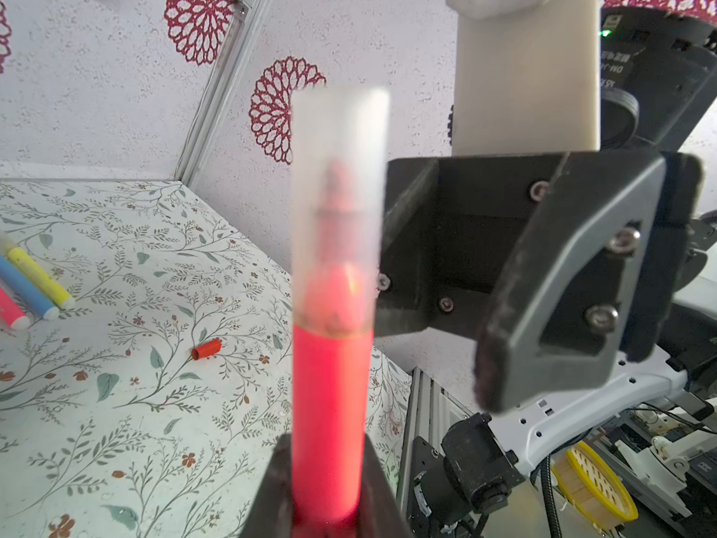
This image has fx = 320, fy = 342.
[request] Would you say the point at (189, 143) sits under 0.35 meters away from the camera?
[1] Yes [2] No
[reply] 2
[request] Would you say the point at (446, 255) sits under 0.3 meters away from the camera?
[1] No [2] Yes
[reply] 2
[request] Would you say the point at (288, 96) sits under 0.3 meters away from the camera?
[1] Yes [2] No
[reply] 2
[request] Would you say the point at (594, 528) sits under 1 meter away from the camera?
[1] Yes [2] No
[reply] 1
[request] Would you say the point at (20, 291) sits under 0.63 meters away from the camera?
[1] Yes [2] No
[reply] 1
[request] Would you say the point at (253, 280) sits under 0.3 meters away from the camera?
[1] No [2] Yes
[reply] 1
